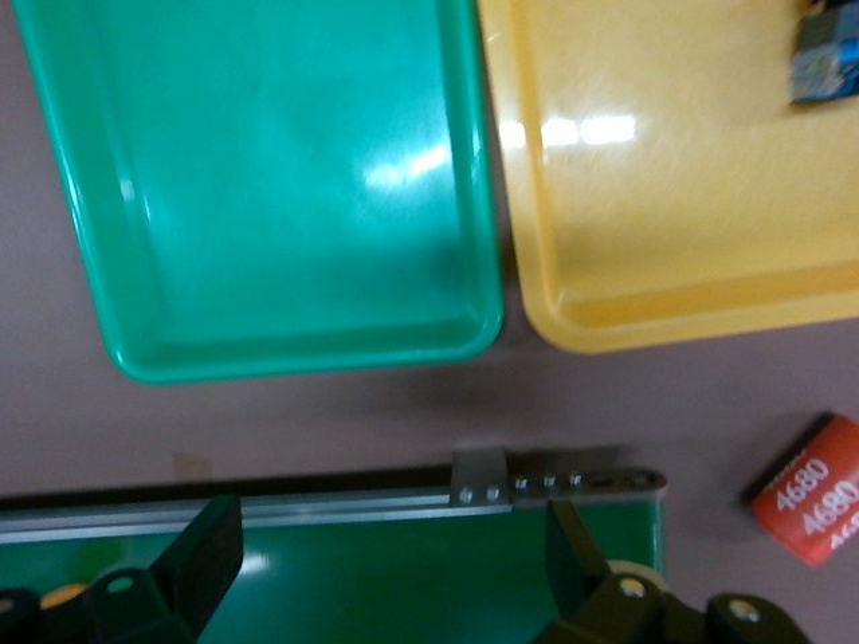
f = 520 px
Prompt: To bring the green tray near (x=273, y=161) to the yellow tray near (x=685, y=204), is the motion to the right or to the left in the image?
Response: Right.

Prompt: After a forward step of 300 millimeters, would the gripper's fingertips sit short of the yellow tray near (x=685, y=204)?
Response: No.

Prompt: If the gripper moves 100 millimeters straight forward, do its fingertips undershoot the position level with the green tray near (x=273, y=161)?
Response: Yes.

